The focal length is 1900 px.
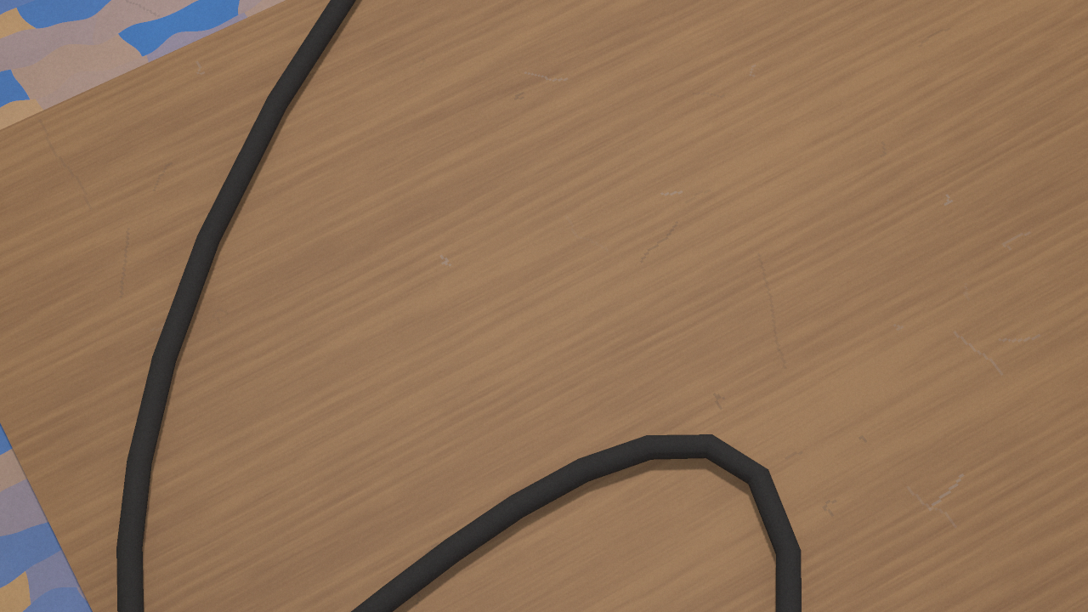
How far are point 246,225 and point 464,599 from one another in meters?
0.10

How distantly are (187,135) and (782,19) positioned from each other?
13.7 centimetres

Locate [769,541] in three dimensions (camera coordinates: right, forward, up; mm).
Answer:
(45, 376, -47)

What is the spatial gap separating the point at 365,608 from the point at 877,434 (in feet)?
0.36

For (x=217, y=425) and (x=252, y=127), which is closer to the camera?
(x=217, y=425)

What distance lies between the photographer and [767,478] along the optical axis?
377 millimetres

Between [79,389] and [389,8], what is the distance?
11.4cm

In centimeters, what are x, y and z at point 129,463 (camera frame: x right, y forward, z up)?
(-8.3, 37.9, -3.1)

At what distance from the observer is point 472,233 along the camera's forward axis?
0.41 metres

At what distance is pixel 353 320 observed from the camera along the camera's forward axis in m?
0.40

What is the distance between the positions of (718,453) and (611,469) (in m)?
0.02

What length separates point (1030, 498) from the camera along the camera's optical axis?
38.0 cm

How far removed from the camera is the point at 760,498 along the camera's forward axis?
0.38m

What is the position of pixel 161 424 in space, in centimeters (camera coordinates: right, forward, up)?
(-7.8, 38.5, -2.4)

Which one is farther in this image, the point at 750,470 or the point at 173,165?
the point at 173,165

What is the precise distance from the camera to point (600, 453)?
1.245ft

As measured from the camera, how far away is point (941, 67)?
0.43m

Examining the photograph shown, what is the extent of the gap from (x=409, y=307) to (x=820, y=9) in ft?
0.39

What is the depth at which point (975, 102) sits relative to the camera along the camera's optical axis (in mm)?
424

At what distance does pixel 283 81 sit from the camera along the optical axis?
1.379 ft
